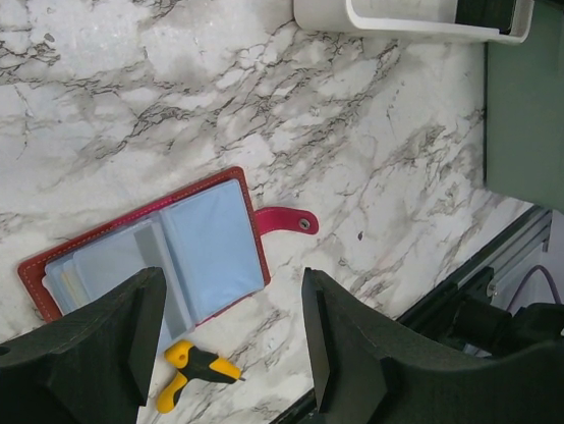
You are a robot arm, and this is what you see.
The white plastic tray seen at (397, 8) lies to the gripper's right.
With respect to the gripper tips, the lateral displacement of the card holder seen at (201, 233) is 0.03 m to the left.
